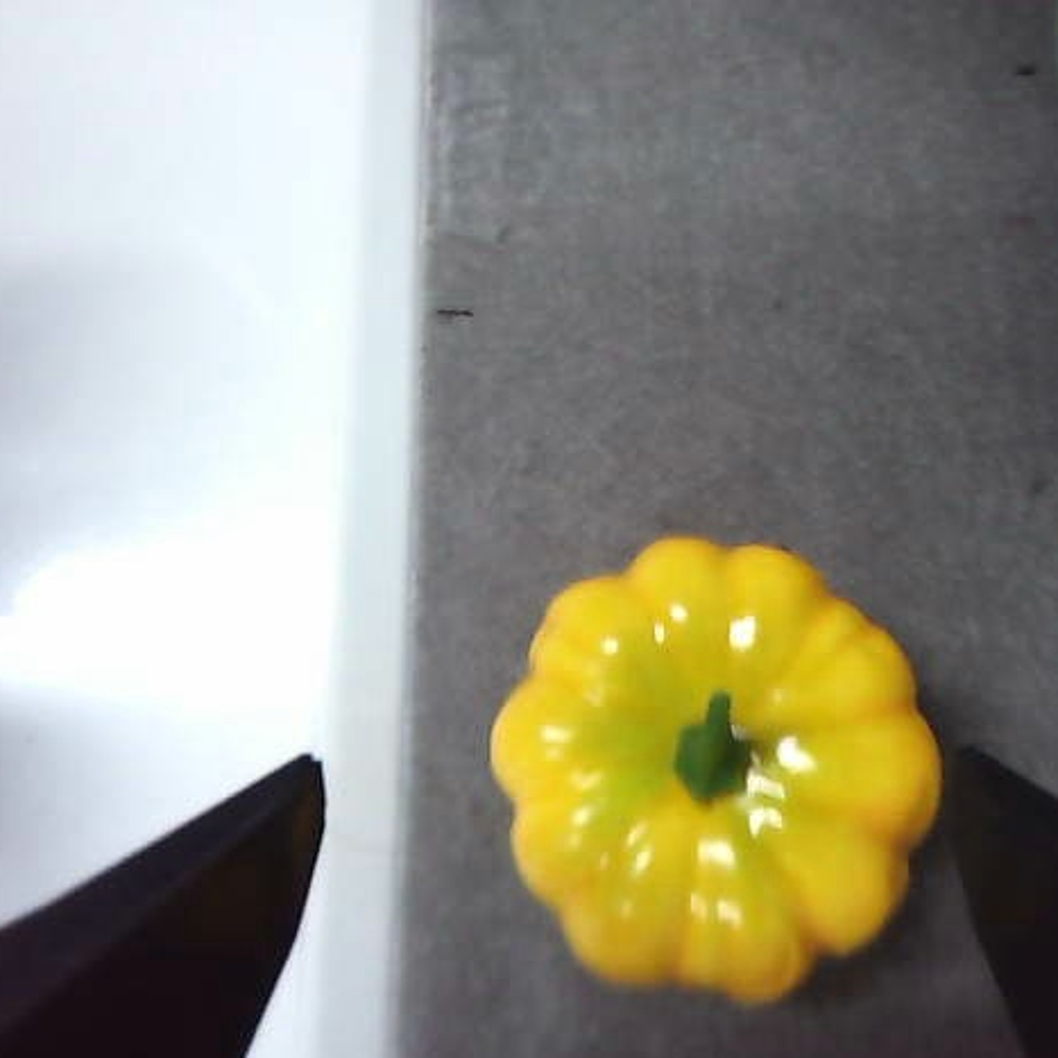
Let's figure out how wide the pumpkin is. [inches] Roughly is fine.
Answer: 3 inches.
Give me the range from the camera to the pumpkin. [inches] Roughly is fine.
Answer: 7 inches.
